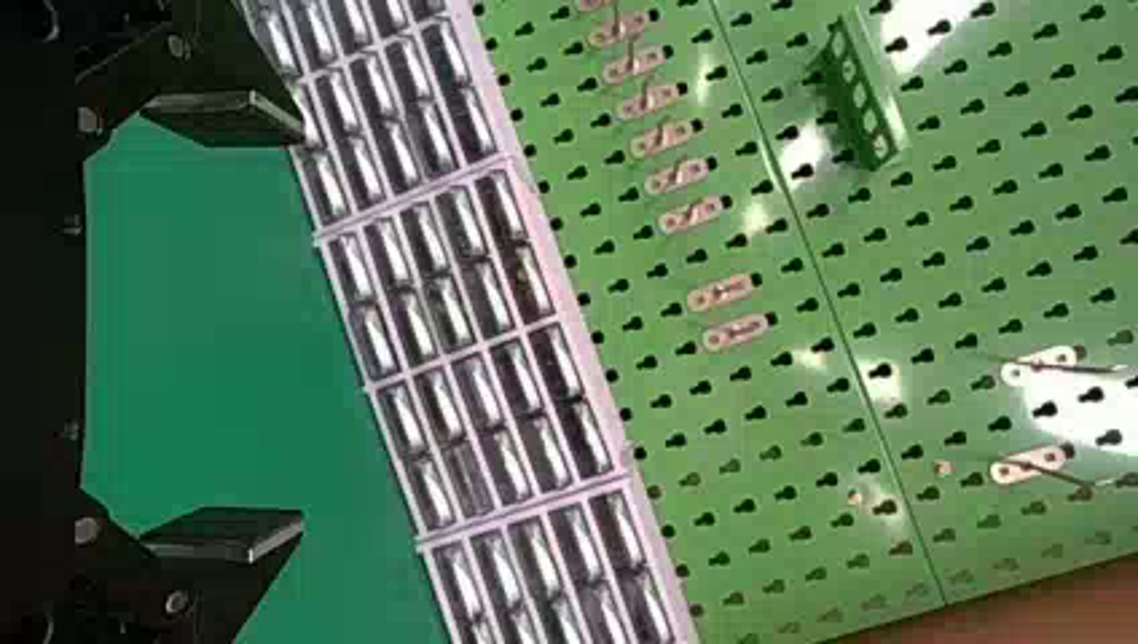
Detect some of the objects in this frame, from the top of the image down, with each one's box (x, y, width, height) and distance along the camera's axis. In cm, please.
- green perforated metal board: [475, 0, 663, 644], 66.9 cm
- green metal bracket: [821, 8, 89, 161], 62.9 cm

